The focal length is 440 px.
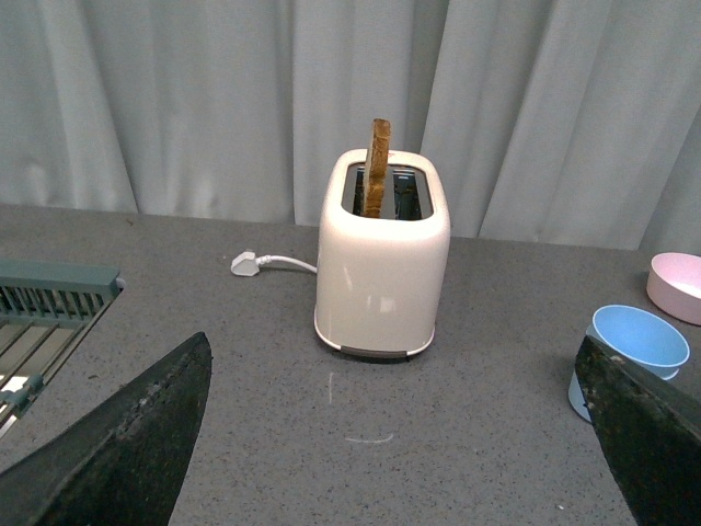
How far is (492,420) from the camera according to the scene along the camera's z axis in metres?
0.42

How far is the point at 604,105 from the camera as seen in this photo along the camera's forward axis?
0.60 m

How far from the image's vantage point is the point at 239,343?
0.49 m

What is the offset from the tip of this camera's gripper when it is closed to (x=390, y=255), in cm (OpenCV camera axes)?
(2.7, -3.1, 29.9)

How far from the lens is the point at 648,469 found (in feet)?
0.26

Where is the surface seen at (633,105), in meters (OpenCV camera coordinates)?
(0.389, -0.224, 0.593)

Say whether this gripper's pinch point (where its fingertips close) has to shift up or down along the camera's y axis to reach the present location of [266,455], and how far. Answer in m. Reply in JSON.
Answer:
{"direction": "down", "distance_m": 0.144}

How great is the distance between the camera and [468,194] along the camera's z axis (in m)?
0.69

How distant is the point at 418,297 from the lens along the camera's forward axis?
0.43m

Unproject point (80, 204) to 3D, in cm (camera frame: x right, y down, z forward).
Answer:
(-46.1, -11.1, 74.1)

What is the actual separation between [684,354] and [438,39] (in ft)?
1.50

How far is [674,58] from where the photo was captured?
56.0 cm

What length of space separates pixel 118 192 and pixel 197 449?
0.50 m

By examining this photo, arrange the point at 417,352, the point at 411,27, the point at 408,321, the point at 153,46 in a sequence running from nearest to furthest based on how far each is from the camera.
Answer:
the point at 408,321 → the point at 417,352 → the point at 411,27 → the point at 153,46

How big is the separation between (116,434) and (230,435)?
35.8 centimetres

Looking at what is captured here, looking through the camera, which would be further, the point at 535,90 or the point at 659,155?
the point at 659,155

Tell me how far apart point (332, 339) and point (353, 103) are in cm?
34.0

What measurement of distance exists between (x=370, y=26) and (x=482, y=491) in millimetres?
539

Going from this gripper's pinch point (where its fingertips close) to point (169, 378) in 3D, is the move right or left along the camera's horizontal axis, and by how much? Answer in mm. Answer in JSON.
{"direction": "left", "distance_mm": 44}

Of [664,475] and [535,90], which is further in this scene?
[535,90]

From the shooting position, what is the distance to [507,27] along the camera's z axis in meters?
0.56

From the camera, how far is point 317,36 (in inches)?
22.35

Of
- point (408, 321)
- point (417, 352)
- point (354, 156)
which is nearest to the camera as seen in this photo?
point (408, 321)

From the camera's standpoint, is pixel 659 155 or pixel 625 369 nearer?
pixel 625 369

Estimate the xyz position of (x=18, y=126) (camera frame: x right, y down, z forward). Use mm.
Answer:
(-514, -221, 670)

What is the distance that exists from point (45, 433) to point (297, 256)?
0.36 metres

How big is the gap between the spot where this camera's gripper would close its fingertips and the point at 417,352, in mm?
387
